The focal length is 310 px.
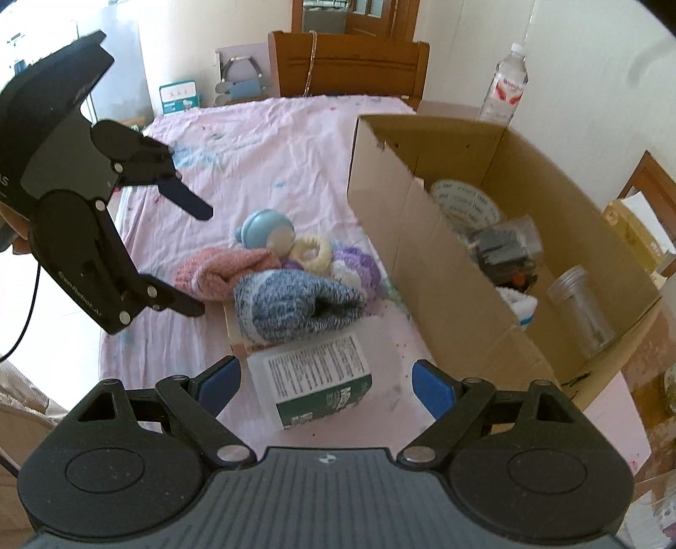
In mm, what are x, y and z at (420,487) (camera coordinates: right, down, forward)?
(16, 35, 46)

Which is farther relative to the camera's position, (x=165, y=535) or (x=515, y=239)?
(x=515, y=239)

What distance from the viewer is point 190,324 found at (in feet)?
0.795

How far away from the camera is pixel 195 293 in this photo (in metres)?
0.225

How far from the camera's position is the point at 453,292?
19.0 centimetres

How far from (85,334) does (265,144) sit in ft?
3.715

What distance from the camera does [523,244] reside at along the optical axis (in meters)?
0.227

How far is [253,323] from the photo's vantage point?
179 millimetres

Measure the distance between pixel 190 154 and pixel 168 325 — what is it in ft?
0.909

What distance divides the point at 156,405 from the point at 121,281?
0.106m

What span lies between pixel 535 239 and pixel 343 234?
185 mm

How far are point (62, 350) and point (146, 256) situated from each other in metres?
1.157

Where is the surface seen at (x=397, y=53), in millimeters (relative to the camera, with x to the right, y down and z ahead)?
(169, -565, 582)

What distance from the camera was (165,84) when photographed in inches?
52.43

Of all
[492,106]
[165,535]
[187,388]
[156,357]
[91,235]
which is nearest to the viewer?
[165,535]

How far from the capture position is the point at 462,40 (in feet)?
4.067

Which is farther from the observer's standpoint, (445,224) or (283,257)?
(283,257)

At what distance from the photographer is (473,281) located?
16.7cm

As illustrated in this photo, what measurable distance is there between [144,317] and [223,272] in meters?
0.098

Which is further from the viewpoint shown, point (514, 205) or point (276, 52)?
point (276, 52)

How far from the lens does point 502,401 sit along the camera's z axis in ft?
0.261

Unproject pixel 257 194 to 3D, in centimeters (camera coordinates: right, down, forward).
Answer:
(-8.0, -11.0, 34.6)

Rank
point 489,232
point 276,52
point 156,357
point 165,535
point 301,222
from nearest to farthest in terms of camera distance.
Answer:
point 165,535
point 156,357
point 489,232
point 301,222
point 276,52
